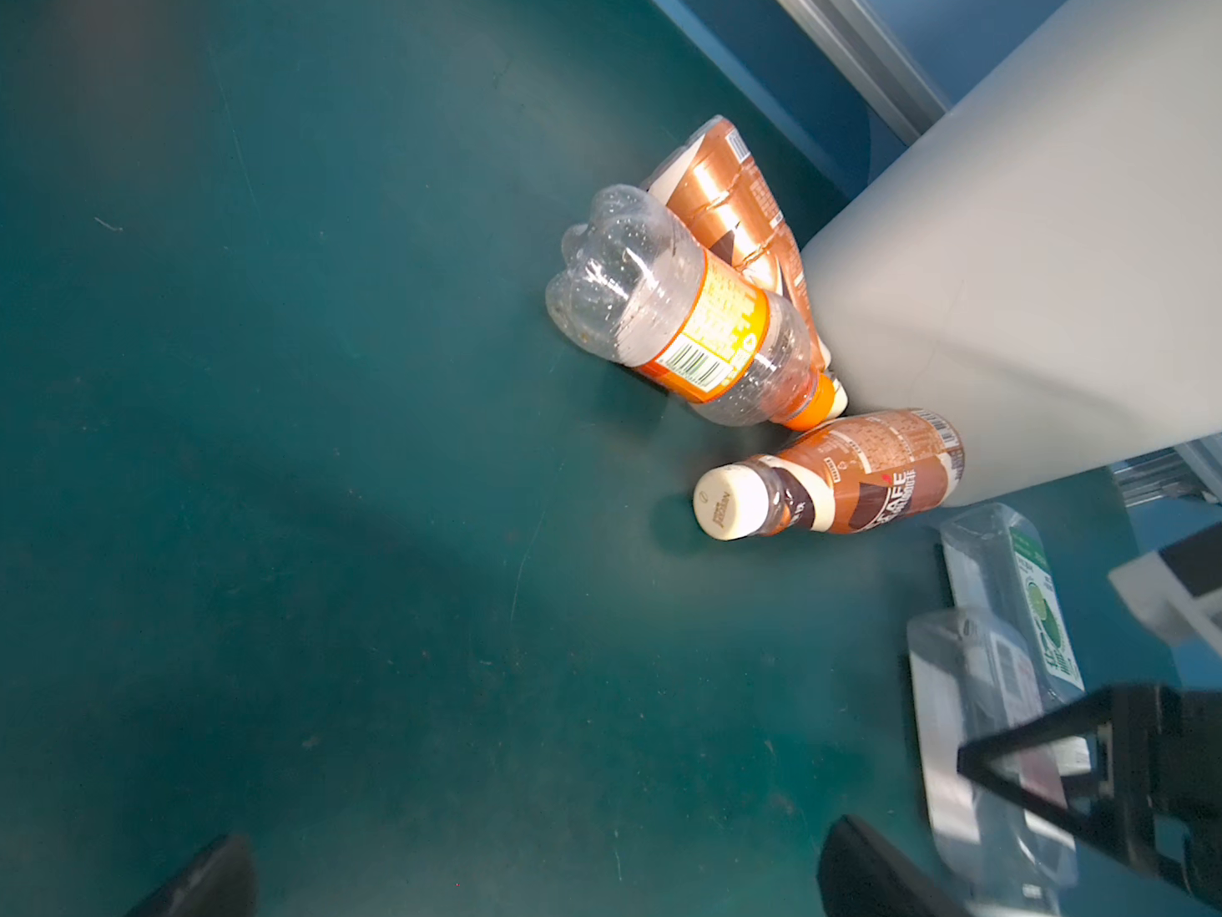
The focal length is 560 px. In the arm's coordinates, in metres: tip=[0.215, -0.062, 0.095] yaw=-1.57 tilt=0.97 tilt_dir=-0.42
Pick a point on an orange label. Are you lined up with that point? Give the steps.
Orange label: pixel (709, 352)
Going straight down, the gripper lands at: (375, 814)
Error right in the picture ≈ 0.116 m
Error up in the picture ≈ 0.165 m
Picture right, in the arm's axes = (cos(yaw), sin(yaw)) = (cos(-1.57), sin(-1.57)) = (0.001, -1.000)
Picture up, in the arm's axes = (-sin(yaw), cos(yaw)) = (1.000, 0.001)
Move = error right · picture right + error up · picture up = 0.116 · (0.001, -1.000) + 0.165 · (1.000, 0.001) = (0.165, -0.116) m
Target = tip + move = (0.215, -0.062) + (0.165, -0.116) = (0.380, -0.178) m
Distance to move = √(0.165² + (-0.116)²) = 0.202 m
Lined up (within 0.02 m)? 0.202 ≥ 0.02, so no
